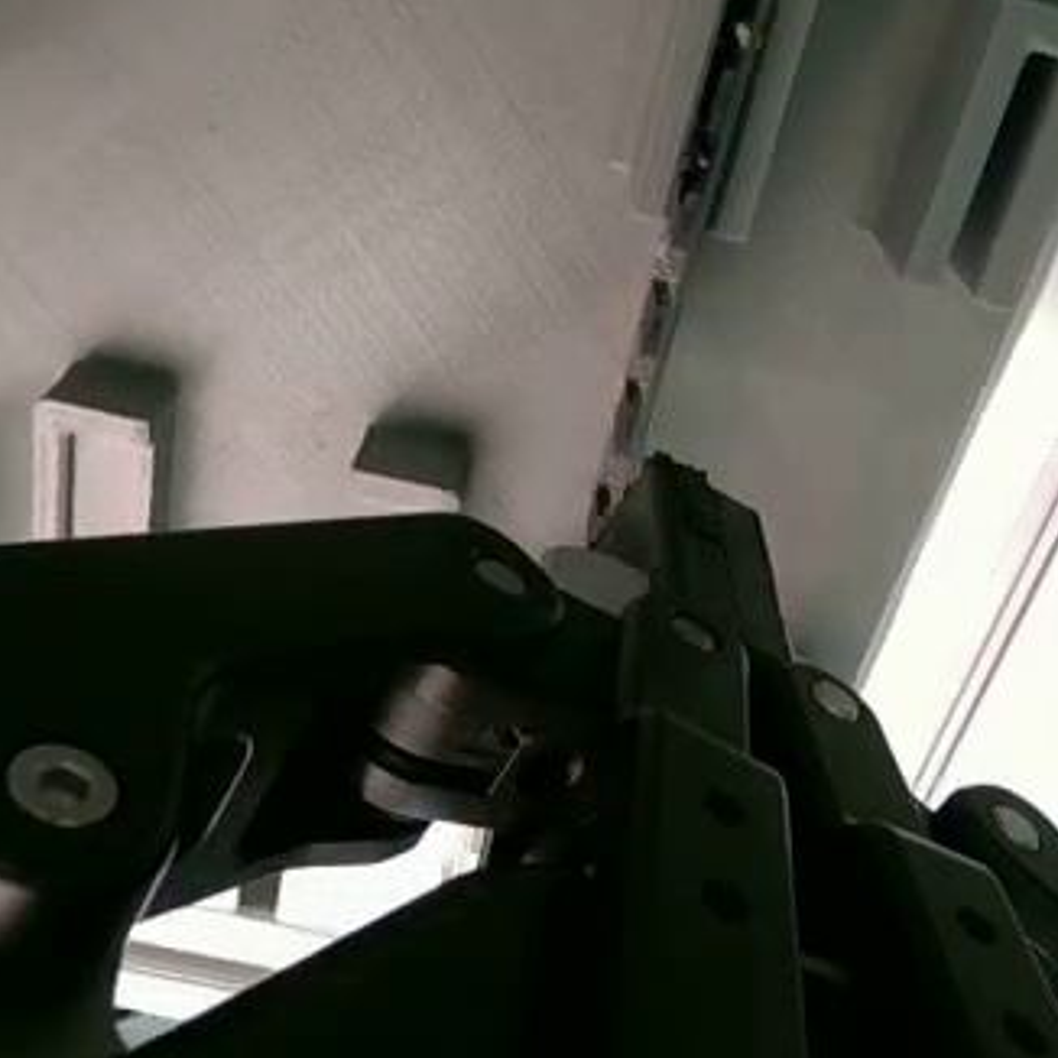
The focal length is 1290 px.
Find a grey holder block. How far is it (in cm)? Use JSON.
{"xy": [1004, 111], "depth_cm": 15.3}
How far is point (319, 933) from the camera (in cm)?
27.3
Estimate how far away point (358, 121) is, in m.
0.178
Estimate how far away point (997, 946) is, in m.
0.094
